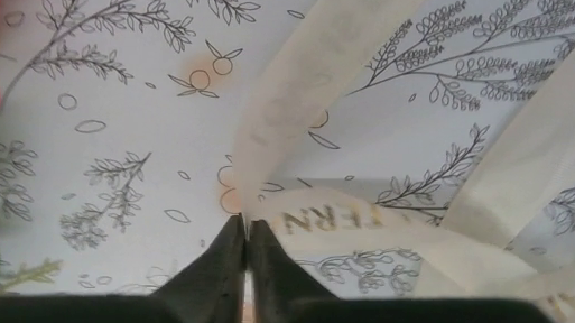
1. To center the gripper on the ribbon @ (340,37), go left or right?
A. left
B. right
B
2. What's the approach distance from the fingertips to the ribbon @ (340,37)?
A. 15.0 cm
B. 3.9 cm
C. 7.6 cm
B
